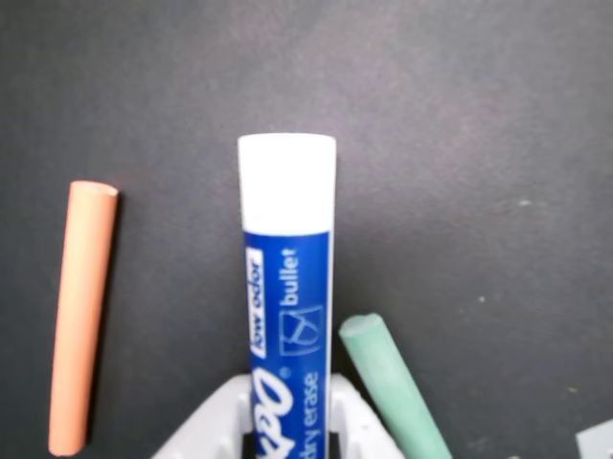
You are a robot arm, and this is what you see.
Question: How far do you reckon the green stick @ (393, 391) is from the orange stick @ (82, 315)?
[1] 4 centimeters
[2] 8 centimeters
Answer: 2

Question: How far away from the viewer does the surface at (465, 340) sit?
[1] 31 centimeters
[2] 15 centimeters
[3] 7 centimeters
Answer: 3

Question: Q: distance between the marker @ (287, 249) and the surface at (234, 398)?
[1] 2 centimeters
[2] 4 centimeters
Answer: 2

Question: depth of the surface at (599, 348)
[1] 19 centimeters
[2] 11 centimeters
[3] 7 centimeters
Answer: 3

Question: Depth reading at the green stick @ (393, 391)?
[1] 7 centimeters
[2] 5 centimeters
[3] 11 centimeters
Answer: 1

Question: How far away does the orange stick @ (82, 315) sit from the point where this was shot?
[1] 3 centimeters
[2] 9 centimeters
[3] 5 centimeters
[4] 2 centimeters
Answer: 2

Question: Does the marker @ (287, 249) lie farther from the camera than the surface at (45, 354)?
[1] Yes
[2] No
Answer: 2

